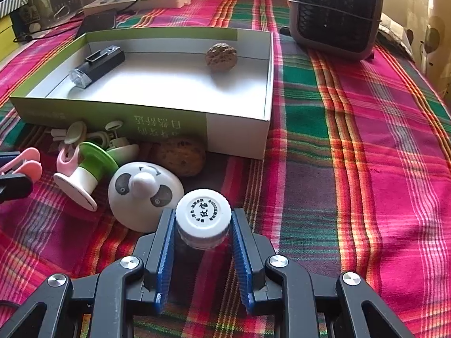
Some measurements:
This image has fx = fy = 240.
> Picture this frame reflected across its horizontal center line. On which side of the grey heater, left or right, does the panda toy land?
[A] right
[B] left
B
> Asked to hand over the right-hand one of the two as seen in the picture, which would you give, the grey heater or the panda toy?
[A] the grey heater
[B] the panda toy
A
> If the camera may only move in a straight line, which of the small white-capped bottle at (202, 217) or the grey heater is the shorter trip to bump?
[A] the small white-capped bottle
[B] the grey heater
A
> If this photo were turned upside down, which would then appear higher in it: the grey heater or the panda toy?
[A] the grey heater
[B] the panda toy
B
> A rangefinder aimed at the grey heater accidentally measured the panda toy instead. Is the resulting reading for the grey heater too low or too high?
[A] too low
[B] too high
A
